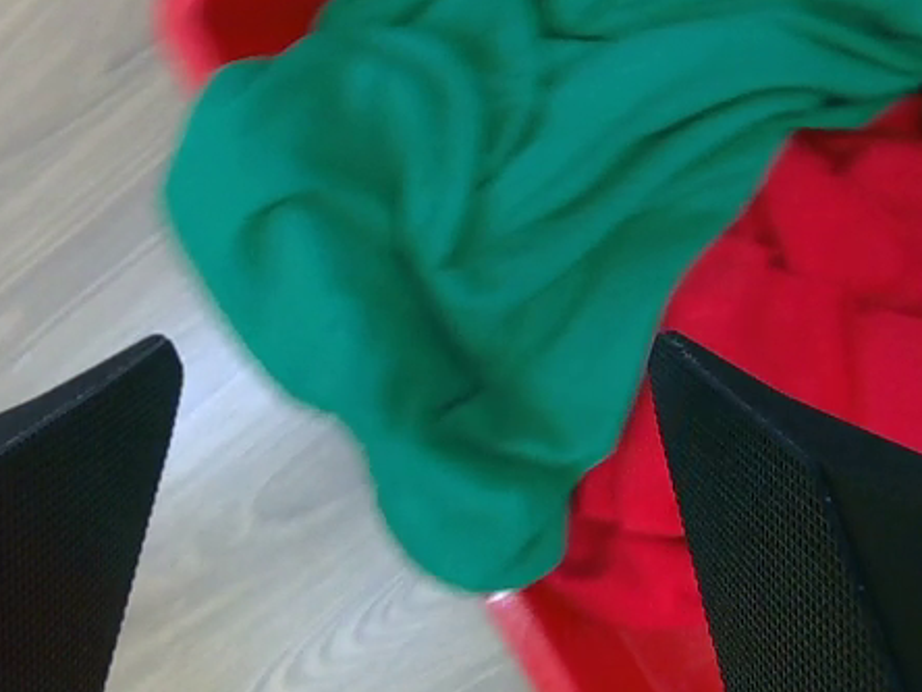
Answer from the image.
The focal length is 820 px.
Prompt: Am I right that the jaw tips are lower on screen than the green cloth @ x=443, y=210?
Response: Yes.

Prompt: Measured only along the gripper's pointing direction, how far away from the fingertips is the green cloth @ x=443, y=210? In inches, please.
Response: Approx. 4 in.

